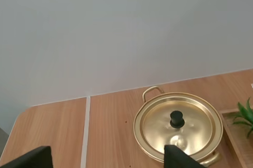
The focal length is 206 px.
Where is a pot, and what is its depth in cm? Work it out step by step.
Location: (178, 127)
Edges: (133, 121), (222, 130)
Span in the image = √((222 − 133)² + (130 − 121)²) = 89 px
Real span ≈ 17.0 cm
Depth = focal length × real span ÷ span in the image = 206 × 17.0 ÷ 89 = 39.3 cm
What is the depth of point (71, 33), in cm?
46.3
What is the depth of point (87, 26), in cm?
45.4
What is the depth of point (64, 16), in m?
0.433
